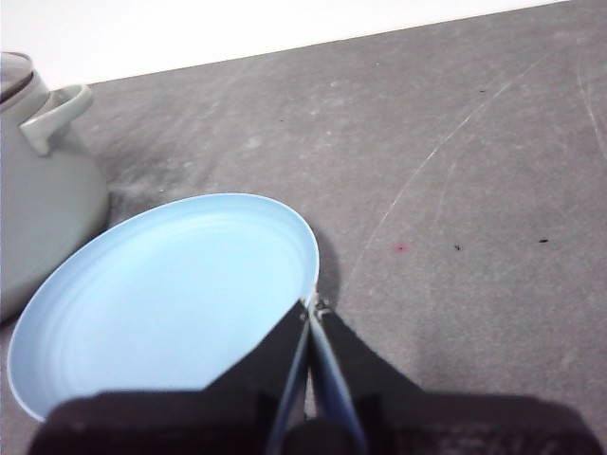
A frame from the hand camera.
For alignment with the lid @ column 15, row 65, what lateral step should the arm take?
left: 240 millimetres
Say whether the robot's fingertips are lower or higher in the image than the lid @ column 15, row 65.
lower
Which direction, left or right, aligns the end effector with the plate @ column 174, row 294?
left
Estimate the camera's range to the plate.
around 298 millimetres
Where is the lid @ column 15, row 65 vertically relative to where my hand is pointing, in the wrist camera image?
up: 69 millimetres
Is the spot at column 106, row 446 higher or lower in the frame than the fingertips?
lower
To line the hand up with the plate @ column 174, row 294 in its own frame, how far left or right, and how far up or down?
left: 95 millimetres / down: 80 millimetres
